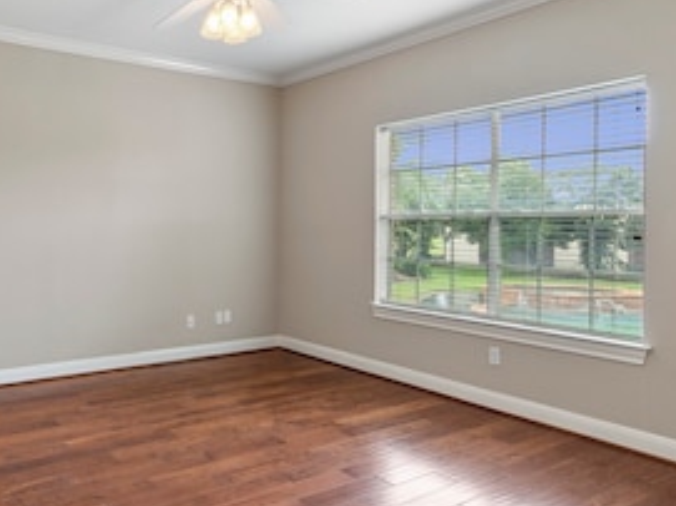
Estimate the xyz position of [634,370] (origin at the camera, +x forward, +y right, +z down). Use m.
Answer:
(3.79, 1.47, 0.61)

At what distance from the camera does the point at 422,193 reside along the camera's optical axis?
190 inches

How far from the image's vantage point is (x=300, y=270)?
558cm

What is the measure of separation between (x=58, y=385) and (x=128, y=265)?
113cm

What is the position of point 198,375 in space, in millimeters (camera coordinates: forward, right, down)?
(4609, -1176, 980)

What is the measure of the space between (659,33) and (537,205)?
44.4 inches

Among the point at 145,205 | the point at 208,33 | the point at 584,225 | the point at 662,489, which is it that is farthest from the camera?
the point at 145,205

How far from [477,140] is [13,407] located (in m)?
3.67

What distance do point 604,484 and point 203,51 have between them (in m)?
3.81

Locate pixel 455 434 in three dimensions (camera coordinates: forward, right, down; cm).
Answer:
(380, 58, 105)

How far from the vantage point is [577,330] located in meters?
4.04

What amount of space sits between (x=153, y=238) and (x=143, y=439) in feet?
6.77

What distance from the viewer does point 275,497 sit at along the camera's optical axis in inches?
107

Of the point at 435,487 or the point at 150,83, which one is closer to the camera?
the point at 435,487

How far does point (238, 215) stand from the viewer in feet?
17.8

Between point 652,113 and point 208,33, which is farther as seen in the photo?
point 652,113

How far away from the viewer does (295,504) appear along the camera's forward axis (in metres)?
2.67

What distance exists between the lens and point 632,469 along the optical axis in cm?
353

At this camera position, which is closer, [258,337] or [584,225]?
[584,225]

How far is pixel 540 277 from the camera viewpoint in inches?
166

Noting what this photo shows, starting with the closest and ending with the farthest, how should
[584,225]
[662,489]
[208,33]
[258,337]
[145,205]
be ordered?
[208,33] < [662,489] < [584,225] < [145,205] < [258,337]

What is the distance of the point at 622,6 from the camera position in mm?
3716

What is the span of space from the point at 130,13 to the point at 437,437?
3.30m
